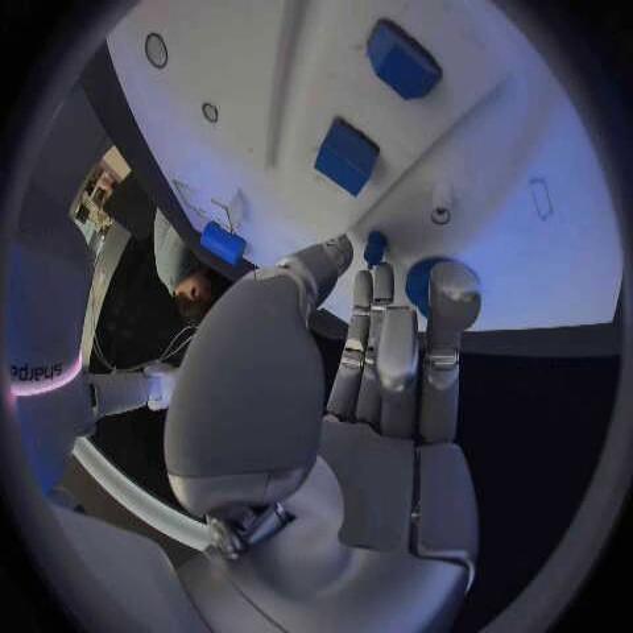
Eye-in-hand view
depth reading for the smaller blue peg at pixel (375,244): 0.118m
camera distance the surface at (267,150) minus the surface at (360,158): 0.026m
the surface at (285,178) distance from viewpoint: 0.110m
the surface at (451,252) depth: 0.101m
